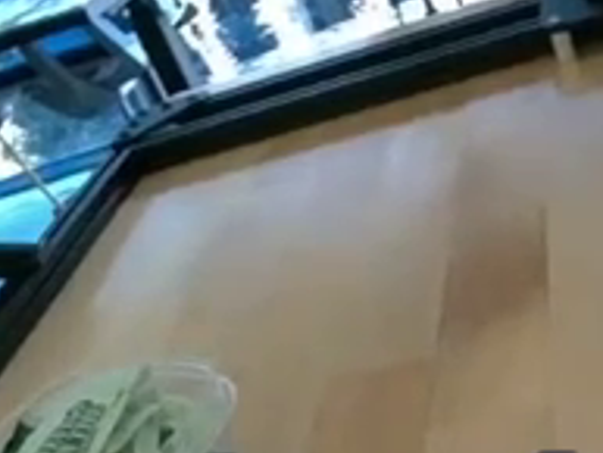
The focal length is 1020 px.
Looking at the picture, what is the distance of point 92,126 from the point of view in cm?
343.4

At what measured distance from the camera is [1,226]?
11.533ft

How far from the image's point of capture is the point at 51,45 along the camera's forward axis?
9.540ft

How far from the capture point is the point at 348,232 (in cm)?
54.1

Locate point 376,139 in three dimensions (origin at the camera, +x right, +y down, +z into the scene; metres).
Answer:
(0.049, -0.055, 0.648)

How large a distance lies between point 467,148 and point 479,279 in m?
0.15

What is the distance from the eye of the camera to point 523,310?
0.41 meters

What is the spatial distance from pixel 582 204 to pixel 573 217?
13 mm

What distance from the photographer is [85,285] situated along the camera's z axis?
0.61m

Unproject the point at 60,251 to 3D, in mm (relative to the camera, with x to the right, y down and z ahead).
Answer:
(-137, 17, 643)

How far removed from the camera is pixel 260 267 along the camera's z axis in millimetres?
543

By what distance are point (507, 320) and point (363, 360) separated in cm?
6.3

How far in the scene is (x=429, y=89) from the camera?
69.0 centimetres

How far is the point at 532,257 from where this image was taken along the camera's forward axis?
0.44m

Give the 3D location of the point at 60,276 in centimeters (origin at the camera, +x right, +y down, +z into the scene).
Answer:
(-13.4, 3.1, 62.7)
